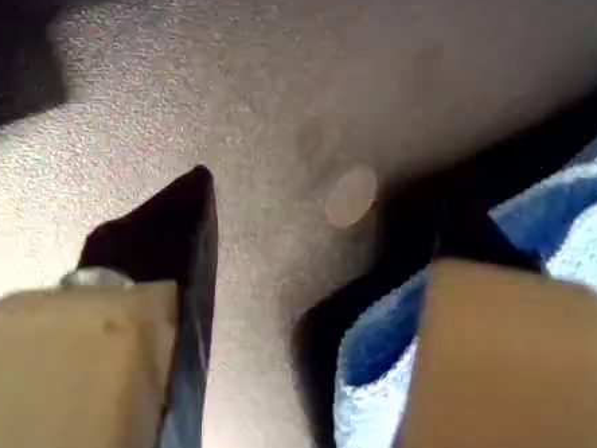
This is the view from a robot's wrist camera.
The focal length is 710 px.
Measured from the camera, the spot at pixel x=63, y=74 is 4.5in away.
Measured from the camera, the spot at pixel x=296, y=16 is 5.1in away.
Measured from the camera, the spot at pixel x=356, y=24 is 5.4in away.
